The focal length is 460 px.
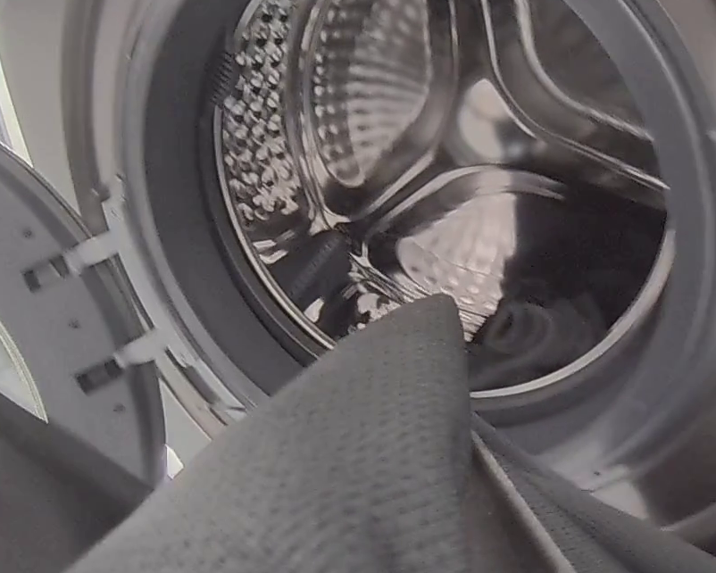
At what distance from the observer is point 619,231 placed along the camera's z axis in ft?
1.36

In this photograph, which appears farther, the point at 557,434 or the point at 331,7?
the point at 331,7

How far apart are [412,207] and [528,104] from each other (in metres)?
0.18

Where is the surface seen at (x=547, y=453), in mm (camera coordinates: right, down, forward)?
(90, 86, 218)

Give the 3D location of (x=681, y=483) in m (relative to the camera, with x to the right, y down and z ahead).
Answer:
(0.145, 0.100, 0.185)

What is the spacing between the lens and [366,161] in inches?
20.75

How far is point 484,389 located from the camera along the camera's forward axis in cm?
30.8

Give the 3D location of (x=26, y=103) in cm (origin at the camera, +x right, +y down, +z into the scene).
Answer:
(-27.2, -13.1, 31.3)

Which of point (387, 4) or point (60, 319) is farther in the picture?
point (387, 4)

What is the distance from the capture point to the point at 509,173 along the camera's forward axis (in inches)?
17.11

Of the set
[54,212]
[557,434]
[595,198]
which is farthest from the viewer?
[595,198]

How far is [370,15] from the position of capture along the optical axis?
17.53 inches

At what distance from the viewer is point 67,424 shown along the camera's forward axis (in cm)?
30.6

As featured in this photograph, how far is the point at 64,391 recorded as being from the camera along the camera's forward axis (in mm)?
302

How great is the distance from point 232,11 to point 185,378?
26.7 centimetres

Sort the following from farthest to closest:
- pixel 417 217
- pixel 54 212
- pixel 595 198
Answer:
pixel 417 217 > pixel 595 198 > pixel 54 212

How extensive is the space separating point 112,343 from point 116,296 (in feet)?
0.11

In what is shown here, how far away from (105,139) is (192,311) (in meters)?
0.13

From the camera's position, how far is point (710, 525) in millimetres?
181

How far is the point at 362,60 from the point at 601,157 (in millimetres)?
276

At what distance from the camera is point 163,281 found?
31.2cm

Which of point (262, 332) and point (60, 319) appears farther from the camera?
point (262, 332)

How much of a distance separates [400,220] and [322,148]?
0.13 metres
